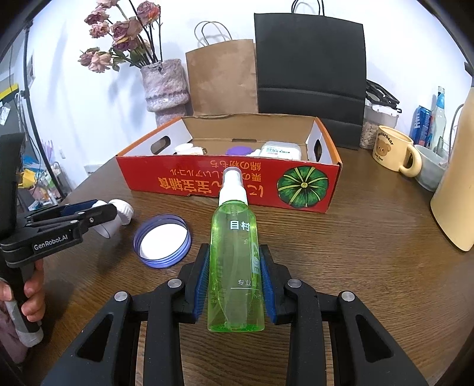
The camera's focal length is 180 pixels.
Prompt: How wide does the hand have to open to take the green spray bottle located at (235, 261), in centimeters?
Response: about 2.9 centimeters

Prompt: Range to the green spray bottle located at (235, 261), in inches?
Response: about 3.8 inches

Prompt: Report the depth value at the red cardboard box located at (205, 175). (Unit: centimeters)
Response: about 22.2 centimeters

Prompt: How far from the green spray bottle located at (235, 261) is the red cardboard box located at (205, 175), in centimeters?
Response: about 14.6 centimeters

